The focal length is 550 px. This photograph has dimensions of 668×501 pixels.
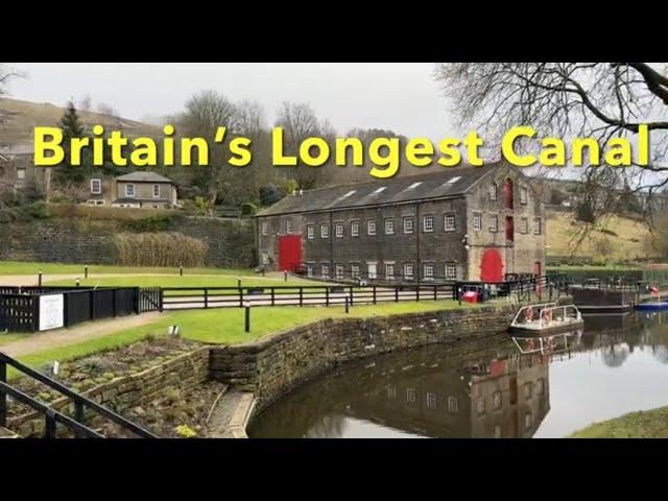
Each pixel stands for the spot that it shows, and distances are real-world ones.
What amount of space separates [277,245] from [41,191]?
61.5 feet

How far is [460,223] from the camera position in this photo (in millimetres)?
28578

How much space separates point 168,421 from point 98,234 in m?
31.3

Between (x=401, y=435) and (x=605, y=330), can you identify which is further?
(x=605, y=330)

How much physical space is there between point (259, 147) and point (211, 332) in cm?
4018

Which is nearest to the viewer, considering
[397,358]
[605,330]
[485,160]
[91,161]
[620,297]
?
[485,160]

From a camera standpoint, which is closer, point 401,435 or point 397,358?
point 401,435

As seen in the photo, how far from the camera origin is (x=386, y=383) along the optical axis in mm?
15242

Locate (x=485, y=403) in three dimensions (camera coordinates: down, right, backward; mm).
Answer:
(3701, 3675, -13422)

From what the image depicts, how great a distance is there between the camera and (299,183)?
55406 millimetres

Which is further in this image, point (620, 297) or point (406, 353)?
point (620, 297)

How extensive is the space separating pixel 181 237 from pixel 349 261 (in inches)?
464

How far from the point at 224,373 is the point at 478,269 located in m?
19.8

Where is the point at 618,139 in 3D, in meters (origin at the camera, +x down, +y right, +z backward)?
(-1.89, 4.83, -9.41)

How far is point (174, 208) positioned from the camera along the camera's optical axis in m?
46.7

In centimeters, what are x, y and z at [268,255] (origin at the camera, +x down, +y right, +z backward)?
(35, -488, -4150)

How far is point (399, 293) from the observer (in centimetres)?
2583

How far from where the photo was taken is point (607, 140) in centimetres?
944

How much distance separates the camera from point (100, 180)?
158ft

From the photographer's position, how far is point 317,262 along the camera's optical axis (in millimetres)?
37188

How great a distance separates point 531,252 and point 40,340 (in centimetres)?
2786

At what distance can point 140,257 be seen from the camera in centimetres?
3612

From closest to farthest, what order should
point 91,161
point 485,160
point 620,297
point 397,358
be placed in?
1. point 485,160
2. point 397,358
3. point 620,297
4. point 91,161
